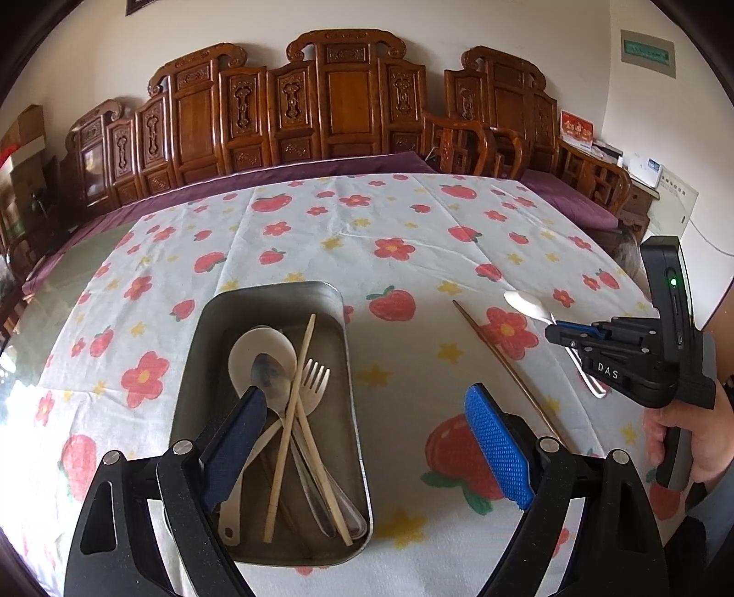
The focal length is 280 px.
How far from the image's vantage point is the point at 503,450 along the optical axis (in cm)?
7.8

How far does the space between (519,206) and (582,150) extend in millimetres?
1235

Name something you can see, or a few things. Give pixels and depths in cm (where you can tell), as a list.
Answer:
- spoon (528, 304): 24.8 cm
- side cabinet (642, 184)
- fork (314, 381): 21.1 cm
- grey metal tray (333, 351): 25.1 cm

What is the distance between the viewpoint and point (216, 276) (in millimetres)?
332

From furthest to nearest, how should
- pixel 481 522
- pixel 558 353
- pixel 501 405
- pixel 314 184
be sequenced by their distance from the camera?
pixel 314 184
pixel 558 353
pixel 501 405
pixel 481 522

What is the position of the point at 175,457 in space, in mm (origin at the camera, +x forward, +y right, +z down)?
(61, -56, 43)

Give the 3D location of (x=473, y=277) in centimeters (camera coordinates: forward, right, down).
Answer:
(32.9, 13.1, -4.3)

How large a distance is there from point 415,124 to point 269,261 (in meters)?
1.092

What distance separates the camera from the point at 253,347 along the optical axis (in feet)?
0.683

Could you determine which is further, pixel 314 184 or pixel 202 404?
pixel 314 184

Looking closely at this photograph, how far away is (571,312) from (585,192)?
4.043 feet

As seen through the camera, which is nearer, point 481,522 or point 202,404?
point 481,522

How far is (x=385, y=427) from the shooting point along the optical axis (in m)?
0.202

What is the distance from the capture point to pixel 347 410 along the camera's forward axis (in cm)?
21.1

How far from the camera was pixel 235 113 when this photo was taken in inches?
35.65

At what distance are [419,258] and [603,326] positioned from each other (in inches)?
9.37

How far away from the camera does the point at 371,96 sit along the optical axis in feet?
3.149

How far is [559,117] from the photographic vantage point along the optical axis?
1027 millimetres
